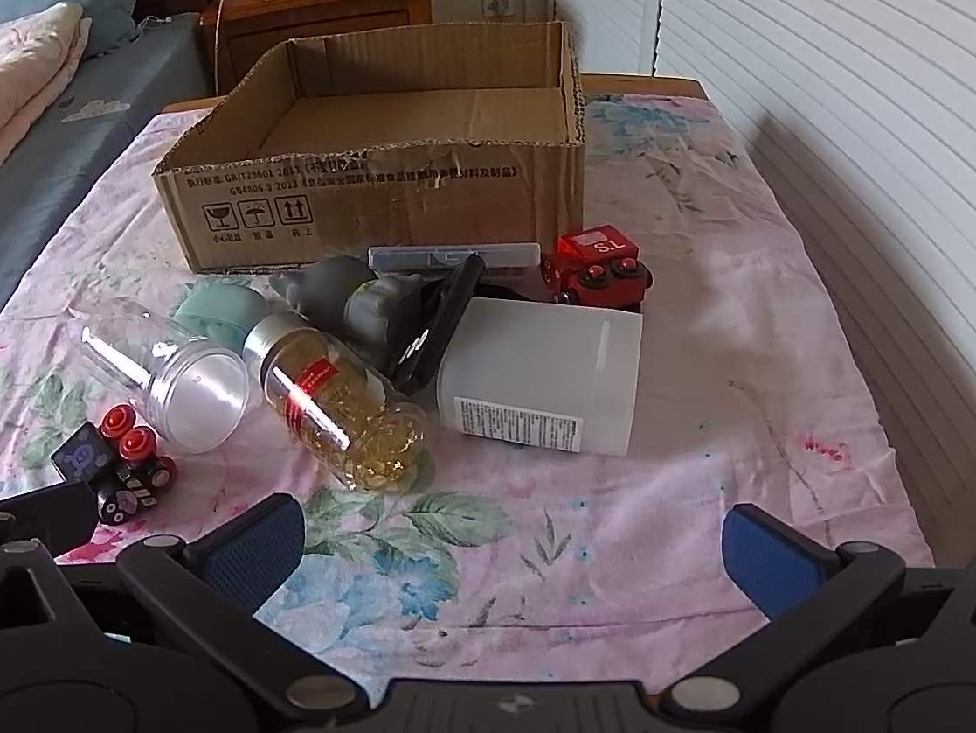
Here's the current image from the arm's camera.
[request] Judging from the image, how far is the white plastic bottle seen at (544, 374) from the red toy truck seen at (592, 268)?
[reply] 8.5 cm
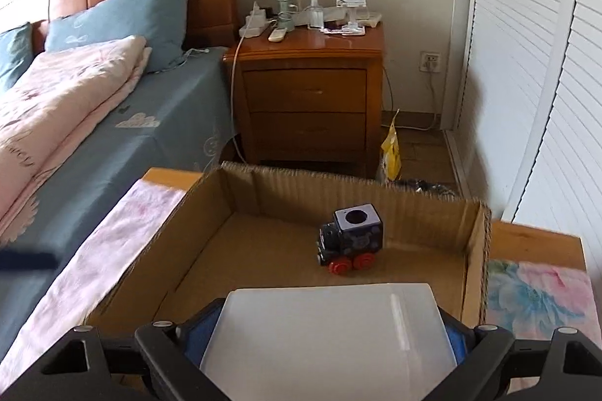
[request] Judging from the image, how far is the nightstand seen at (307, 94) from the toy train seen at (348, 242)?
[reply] 87.2 cm
